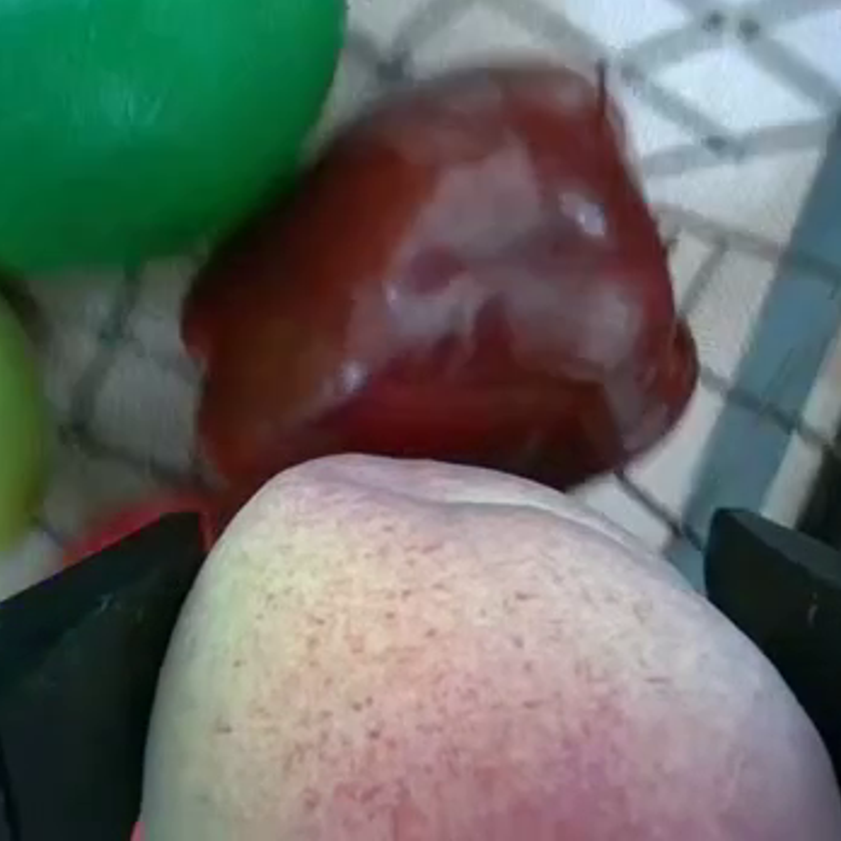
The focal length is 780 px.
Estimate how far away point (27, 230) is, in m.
0.101
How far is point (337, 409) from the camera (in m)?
0.119
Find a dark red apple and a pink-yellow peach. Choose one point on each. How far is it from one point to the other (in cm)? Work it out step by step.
Dark red apple: pixel (443, 286), depth ≈ 11.4 cm
Pink-yellow peach: pixel (482, 673), depth ≈ 6.8 cm
Difference in the image plane ≈ 4.1 cm
Depth difference = 11.4 - 6.8 = 4.6 cm
Total distance = sqrt(difference in the image plane^2 + depth difference^2) = sqrt(4.1^2 + 4.6^2) = 6.2 cm
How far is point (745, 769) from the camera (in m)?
0.066
